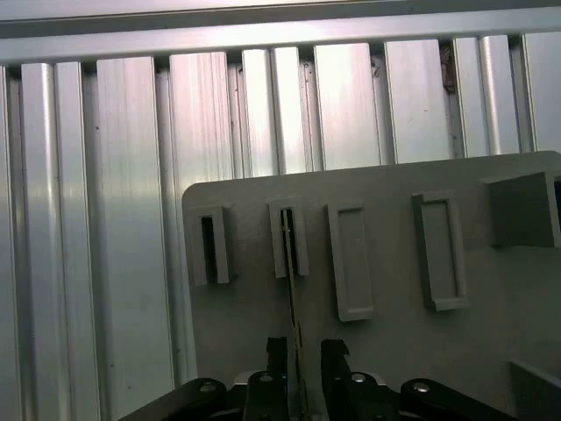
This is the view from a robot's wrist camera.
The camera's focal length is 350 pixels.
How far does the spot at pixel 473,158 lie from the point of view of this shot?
approximately 18.4 cm
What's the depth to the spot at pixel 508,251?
approximately 18.1 cm
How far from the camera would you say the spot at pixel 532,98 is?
approximately 19.3 cm
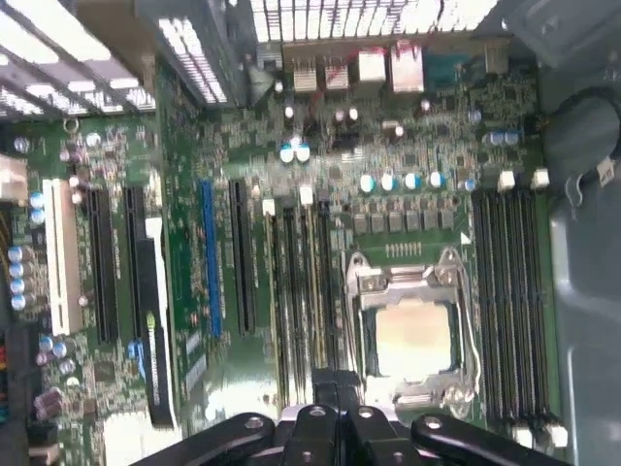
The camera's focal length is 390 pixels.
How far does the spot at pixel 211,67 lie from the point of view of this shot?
approximately 17.5 cm
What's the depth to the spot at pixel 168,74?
approximately 16.9 cm
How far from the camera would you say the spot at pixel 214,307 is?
approximately 22.0 cm
